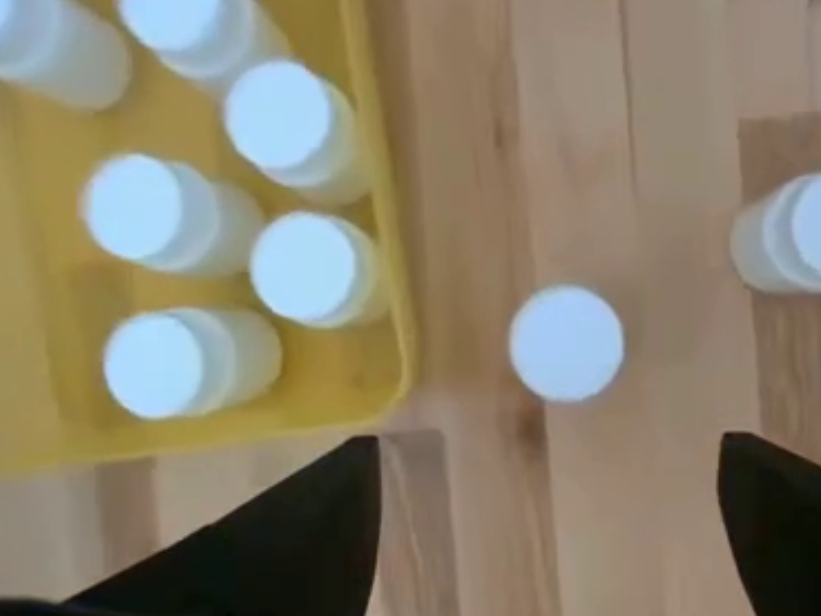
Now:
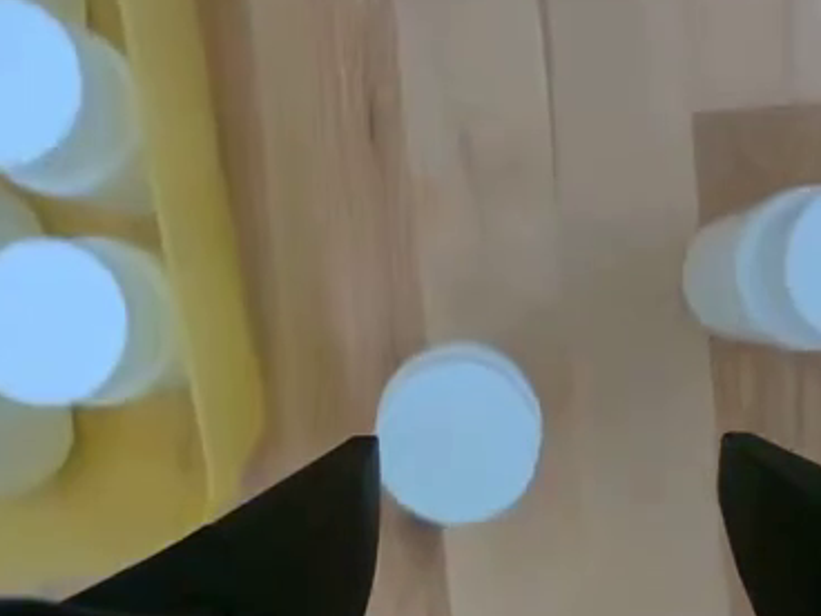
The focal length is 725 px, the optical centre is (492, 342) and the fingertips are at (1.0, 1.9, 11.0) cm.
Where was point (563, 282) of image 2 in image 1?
[640, 247]
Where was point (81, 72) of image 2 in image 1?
[329, 108]
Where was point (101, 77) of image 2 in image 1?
[338, 110]
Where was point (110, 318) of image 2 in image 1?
[344, 265]
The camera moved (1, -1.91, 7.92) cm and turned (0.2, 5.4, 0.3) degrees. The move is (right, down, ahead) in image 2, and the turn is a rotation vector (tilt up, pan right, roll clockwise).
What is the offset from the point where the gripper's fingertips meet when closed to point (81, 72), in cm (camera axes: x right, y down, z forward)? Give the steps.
Same point in image 1: (329, 108)
Lens distortion: small
Without the rotation = (329, 108) rotated by (-0.2, -5.4, -0.3) degrees = (254, 106)
Shift in x = 254 - 81 = 173 px
Pixels from centre = 254 - 492 = -238 px
Depth = (focal length * move right - pixels from centre * move ahead) / shift = (725 * 1 - (-238) * 7.92) / 173 = (725 - (-1884.96)) / 173 = 2609.96 / 173 = 15.1 cm
Right of the camera = (x - centre x) * depth / focal length = (81 - 492) * 15.1 / 725 = -8.6 cm
Down from the camera = (y - centre y) * depth / focal length = (72 - 342) * 15.1 / 725 = -5.6 cm
Offset = (right, down, depth) - fingertips = (-8.6, -5.6, 15.1) - (1.0, 1.9, 11.0) = (-9.6, -7.5, 4.1) cm
Between the fingers? no
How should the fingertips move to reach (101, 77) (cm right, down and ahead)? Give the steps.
Same point in image 1: (338, 110)
Lens distortion: small
Without the rotation = (338, 110) rotated by (-0.2, -5.4, -0.3) degrees = (264, 108)
Shift in x = 264 - 101 = 163 px
Pixels from centre = 264 - 492 = -228 px
Depth = (focal length * move right - pixels from centre * move ahead) / shift = (725 * 1 - (-228) * 7.92) / 163 = (725 - (-1805.76)) / 163 = 2530.76 / 163 = 15.5 cm
Right of the camera = (x - centre x) * depth / focal length = (101 - 492) * 15.5 / 725 = -8.4 cm
Down from the camera = (y - centre y) * depth / focal length = (77 - 342) * 15.5 / 725 = -5.7 cm
Offset = (right, down, depth) - fingertips = (-8.4, -5.7, 15.5) - (1.0, 1.9, 11.0) = (-9.4, -7.6, 4.5) cm
Between the fingers? no
